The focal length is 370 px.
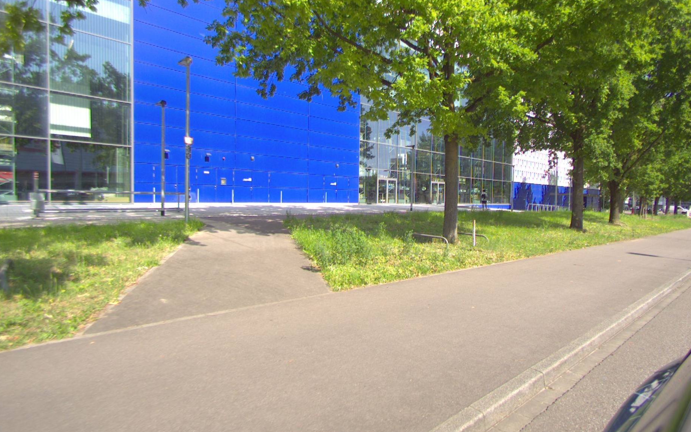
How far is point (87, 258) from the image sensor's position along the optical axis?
6.52 m

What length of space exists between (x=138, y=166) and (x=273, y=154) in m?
8.37

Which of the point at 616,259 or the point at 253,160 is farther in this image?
the point at 253,160

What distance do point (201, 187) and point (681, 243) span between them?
23.5 m

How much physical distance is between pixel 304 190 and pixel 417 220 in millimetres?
12880

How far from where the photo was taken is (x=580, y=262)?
9.07m

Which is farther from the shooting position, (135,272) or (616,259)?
(616,259)

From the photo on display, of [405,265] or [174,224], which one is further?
[174,224]

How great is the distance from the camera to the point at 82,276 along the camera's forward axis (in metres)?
5.39

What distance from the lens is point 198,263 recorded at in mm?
6579

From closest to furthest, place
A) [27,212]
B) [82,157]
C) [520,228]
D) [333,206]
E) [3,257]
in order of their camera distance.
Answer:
1. [3,257]
2. [27,212]
3. [520,228]
4. [82,157]
5. [333,206]

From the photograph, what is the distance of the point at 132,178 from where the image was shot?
779 inches

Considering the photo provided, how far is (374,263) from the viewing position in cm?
721

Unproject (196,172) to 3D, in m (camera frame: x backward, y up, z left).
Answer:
(-21.99, 2.50, 8.80)

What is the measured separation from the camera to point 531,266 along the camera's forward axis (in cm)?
827

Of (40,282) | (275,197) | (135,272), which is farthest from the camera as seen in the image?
(275,197)

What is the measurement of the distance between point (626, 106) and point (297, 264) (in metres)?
15.8

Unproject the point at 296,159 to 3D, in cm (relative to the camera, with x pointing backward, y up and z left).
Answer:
(-2660, 388, 353)

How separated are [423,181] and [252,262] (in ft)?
181

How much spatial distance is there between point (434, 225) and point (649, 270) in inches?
307

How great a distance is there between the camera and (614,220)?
82.4ft

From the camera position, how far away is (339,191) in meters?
29.5

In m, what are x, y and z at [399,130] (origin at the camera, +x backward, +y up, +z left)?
(-15.12, 3.34, -2.20)
